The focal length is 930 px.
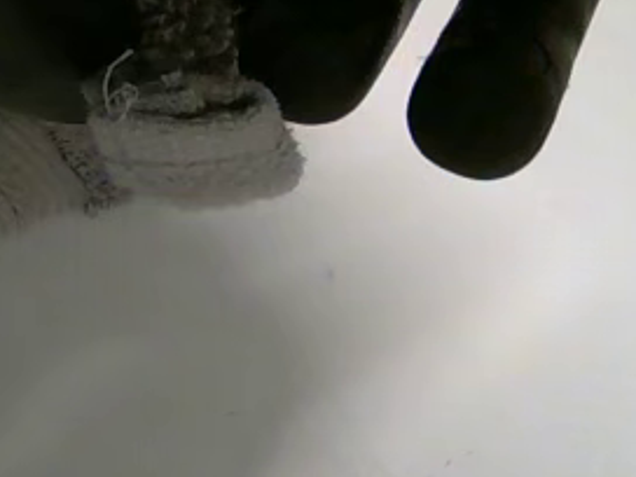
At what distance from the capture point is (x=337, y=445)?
0.195 meters

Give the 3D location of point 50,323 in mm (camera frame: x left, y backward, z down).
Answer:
(51, -173, 16)

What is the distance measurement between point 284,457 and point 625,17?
1.007ft

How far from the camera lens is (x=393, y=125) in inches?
10.49

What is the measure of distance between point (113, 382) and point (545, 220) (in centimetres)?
15.1

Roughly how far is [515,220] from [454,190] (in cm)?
2.1

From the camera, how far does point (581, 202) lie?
296 millimetres

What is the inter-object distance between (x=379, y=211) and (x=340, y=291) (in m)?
0.031

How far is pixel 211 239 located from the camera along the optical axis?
20.9cm

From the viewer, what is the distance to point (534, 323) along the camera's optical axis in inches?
9.83

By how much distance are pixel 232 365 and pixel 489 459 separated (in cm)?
6.4

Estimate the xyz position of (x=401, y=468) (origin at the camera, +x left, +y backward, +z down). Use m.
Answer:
(-0.017, -0.201, 0.048)

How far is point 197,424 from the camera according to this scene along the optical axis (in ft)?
0.590

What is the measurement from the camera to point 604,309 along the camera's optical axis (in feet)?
0.879

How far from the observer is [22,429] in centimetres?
15.9

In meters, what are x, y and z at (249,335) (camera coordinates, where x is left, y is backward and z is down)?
(0.015, -0.199, 0.021)

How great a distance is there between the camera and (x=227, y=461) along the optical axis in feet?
0.587
